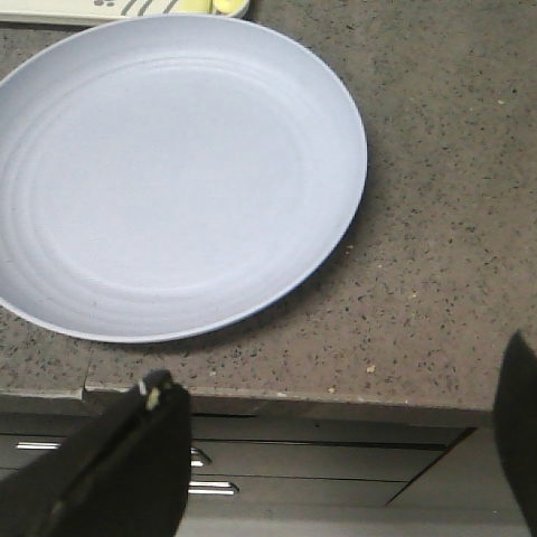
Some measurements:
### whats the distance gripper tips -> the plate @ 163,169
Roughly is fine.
Approximately 10 in.

